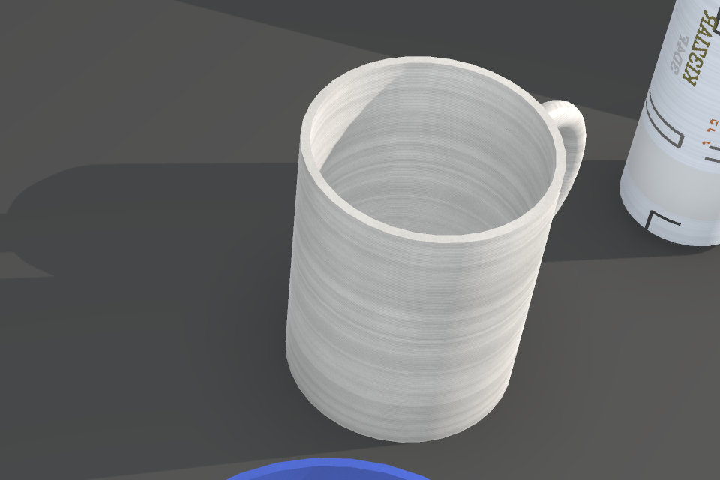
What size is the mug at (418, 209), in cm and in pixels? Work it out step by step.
Real size ≈ 13.1 cm
Endpoints: (347, 428), (467, 63)
Size in the image = √((467 - 347)² + (428 - 63)²) = 384 px
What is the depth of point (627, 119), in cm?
61.3
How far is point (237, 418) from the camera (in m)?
0.492
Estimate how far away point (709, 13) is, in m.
0.487
